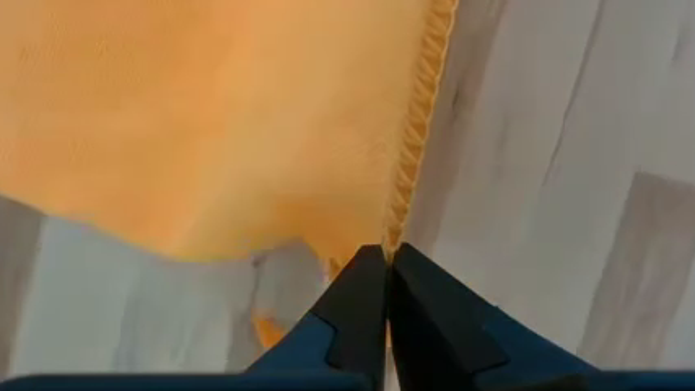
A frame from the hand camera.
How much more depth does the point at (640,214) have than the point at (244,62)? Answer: The point at (640,214) is farther by 4.3 centimeters.
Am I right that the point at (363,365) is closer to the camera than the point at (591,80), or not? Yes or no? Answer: Yes.
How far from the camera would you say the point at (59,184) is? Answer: I'd estimate 22.3 centimeters.
